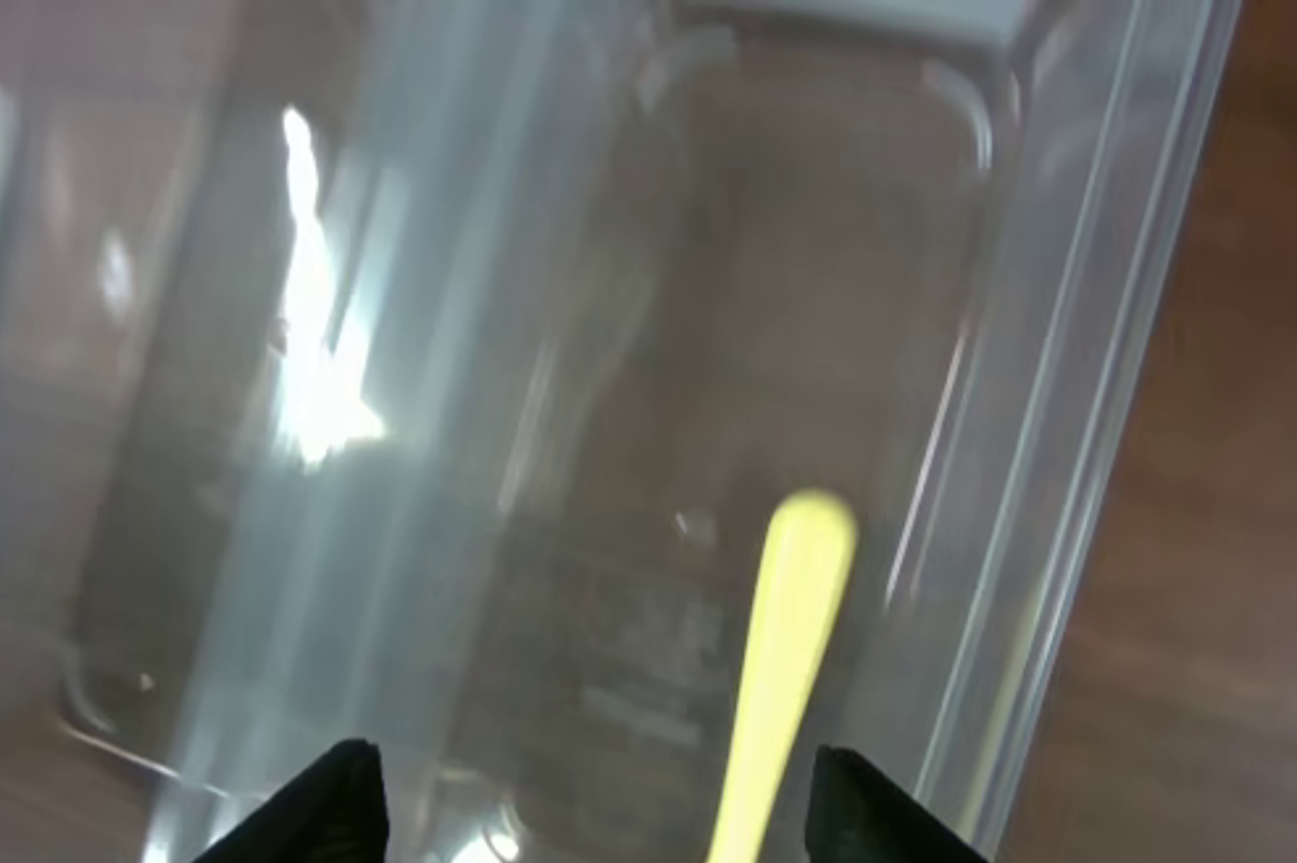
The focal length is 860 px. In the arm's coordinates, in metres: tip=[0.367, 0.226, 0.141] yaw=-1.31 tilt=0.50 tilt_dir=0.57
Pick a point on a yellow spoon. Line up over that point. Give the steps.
Yellow spoon: at (780, 659)
Going straight down, the gripper lands at: (683, 620)
Gap right in the picture: about 0.027 m
Gap up in the picture: about -0.008 m
Picture right, in the arm's axes = (cos(yaw), sin(yaw)) = (cos(-1.31), sin(-1.31)) = (0.258, -0.966)
Picture up, in the arm's axes = (-sin(yaw), cos(yaw)) = (0.966, 0.258)
Move = gap right * picture right + gap up * picture up = 0.027 * (0.258, -0.966) + (-0.008) * (0.966, 0.258) = (-0.001, -0.028) m
New position = tip + move = (0.367, 0.226) + (-0.001, -0.028) = (0.366, 0.198) m
Distance to move = sqrt((-0.001)^2 + (-0.028)^2) = 0.028 m
Lined up before the move (within 0.02 m)? 0.028 >= 0.02, so no
